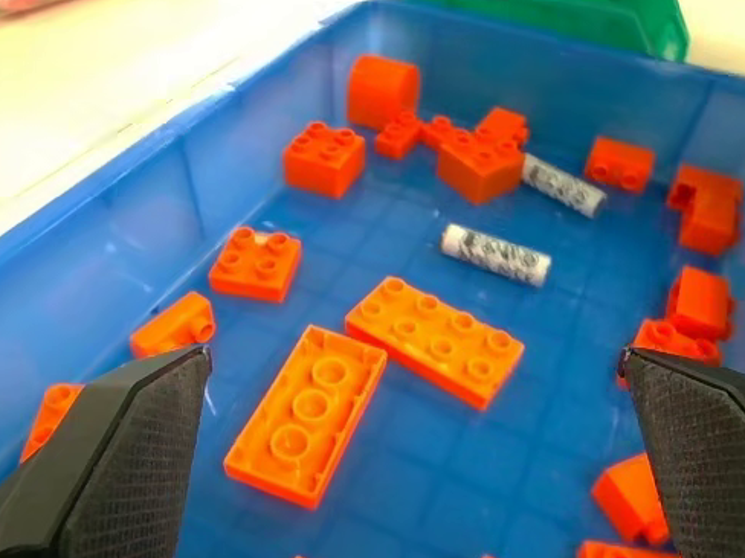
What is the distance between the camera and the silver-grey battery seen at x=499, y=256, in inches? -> That's 9.8 inches.
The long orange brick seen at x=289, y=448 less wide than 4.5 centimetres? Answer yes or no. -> yes
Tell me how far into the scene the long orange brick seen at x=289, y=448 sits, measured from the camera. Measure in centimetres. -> Around 18.6 centimetres.
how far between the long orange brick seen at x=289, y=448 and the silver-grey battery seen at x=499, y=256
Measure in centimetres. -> Somewhere around 12.2 centimetres.
